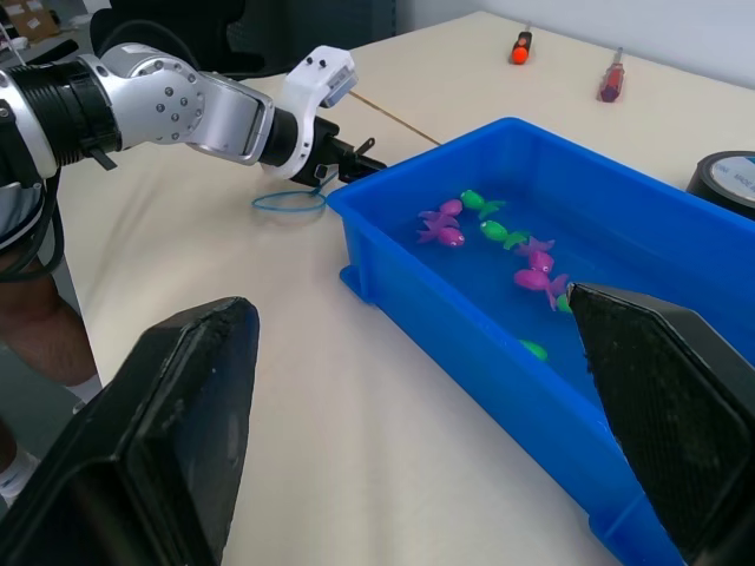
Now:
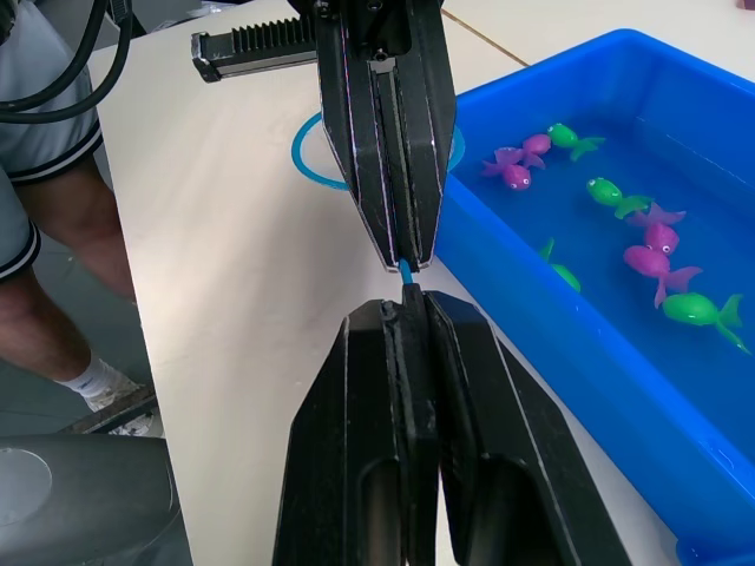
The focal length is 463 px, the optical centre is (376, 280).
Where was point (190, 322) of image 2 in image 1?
hidden
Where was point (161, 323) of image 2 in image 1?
hidden
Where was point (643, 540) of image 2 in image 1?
[562, 520]
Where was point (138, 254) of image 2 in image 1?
[96, 322]
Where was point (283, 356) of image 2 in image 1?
hidden
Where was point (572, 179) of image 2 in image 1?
[482, 235]
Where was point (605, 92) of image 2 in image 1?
[501, 165]
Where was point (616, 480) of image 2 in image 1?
[536, 474]
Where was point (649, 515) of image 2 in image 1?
[565, 499]
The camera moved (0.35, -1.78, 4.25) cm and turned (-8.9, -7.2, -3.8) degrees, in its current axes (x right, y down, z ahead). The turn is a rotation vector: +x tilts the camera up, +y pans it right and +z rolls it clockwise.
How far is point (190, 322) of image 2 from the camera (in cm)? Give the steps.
Match in image 1: hidden, so can't triangulate
Estimated depth ≈ 29.2 cm
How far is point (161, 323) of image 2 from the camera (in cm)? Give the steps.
Match in image 1: hidden, so can't triangulate
Estimated depth ≈ 29.4 cm
